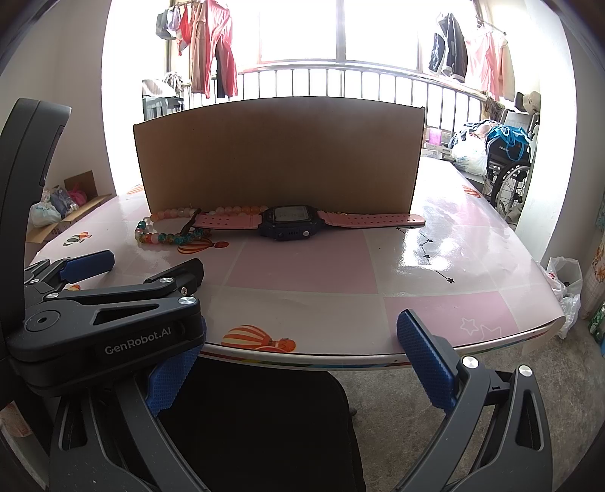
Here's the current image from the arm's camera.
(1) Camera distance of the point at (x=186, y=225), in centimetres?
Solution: 23.3 cm.
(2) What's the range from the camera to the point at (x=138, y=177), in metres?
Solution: 0.969 m.
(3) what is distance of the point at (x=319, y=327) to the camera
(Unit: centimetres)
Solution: 14.6 cm.
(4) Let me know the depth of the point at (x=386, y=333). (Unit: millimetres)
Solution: 139 mm.
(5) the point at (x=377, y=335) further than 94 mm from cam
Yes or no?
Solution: Yes.
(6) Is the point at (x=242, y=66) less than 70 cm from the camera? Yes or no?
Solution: No.
